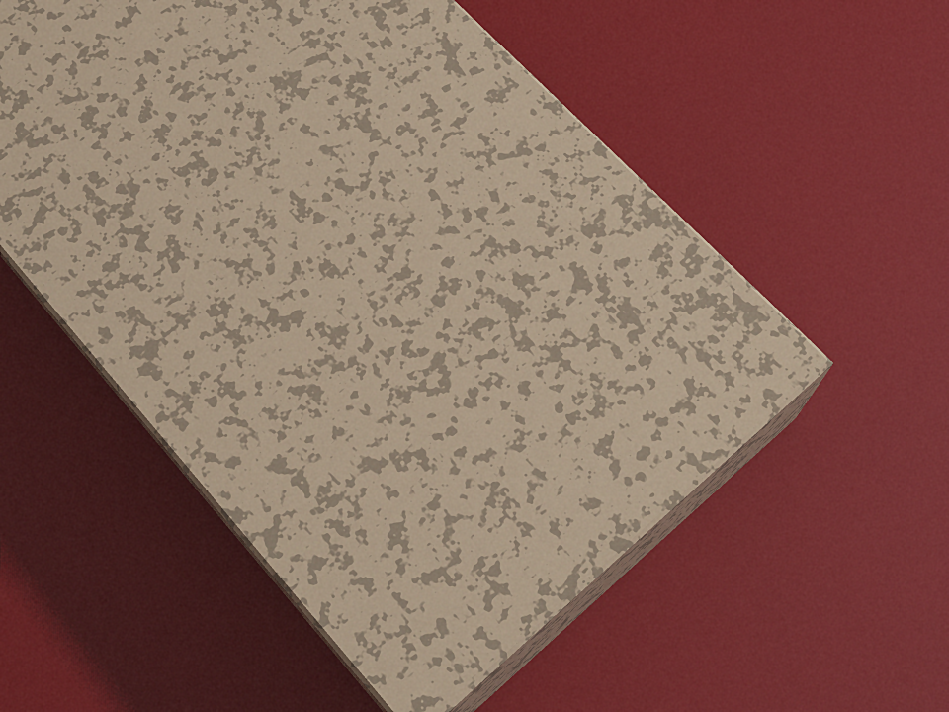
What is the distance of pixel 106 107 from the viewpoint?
26.2 cm

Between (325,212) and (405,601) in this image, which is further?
(325,212)

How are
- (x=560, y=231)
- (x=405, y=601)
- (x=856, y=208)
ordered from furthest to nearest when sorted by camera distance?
(x=856, y=208)
(x=560, y=231)
(x=405, y=601)

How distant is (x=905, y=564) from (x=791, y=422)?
3.5 centimetres

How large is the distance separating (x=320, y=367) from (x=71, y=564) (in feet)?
0.220

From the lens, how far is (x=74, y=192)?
0.840 feet

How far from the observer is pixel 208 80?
26.4cm

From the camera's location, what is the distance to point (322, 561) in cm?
23.1

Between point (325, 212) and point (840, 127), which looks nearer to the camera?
point (325, 212)

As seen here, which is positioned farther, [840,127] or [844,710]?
[840,127]

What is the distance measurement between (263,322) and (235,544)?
4.8 cm

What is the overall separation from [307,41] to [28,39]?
55mm

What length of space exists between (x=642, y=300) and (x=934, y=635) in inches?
3.36

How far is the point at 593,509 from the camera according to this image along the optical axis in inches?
9.21

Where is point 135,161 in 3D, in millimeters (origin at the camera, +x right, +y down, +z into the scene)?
(-64, -36, 258)

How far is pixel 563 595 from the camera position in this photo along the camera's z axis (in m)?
0.229

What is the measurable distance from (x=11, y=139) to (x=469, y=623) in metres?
0.126

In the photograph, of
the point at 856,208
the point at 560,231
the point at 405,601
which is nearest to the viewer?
the point at 405,601

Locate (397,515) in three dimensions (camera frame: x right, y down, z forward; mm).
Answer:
(-13, 27, 234)

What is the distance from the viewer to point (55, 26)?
0.882ft

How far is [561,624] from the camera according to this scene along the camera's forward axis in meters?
0.249

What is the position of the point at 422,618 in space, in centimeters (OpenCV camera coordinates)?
(-0.9, 4.3, 22.8)

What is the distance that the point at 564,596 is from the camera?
0.229 meters
